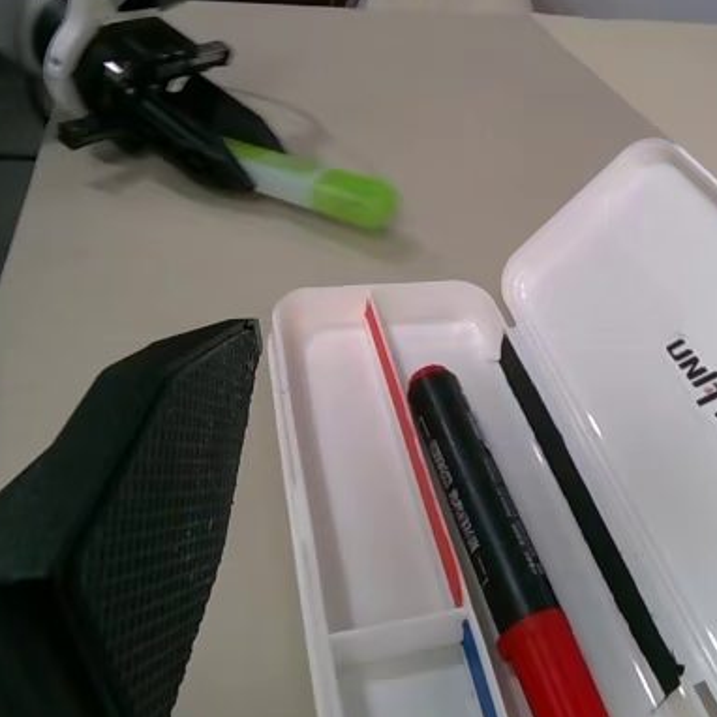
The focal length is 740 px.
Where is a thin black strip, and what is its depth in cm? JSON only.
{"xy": [586, 496], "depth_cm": 24.4}
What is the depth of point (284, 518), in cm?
23.5
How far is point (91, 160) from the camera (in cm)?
37.9
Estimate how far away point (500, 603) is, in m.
0.21
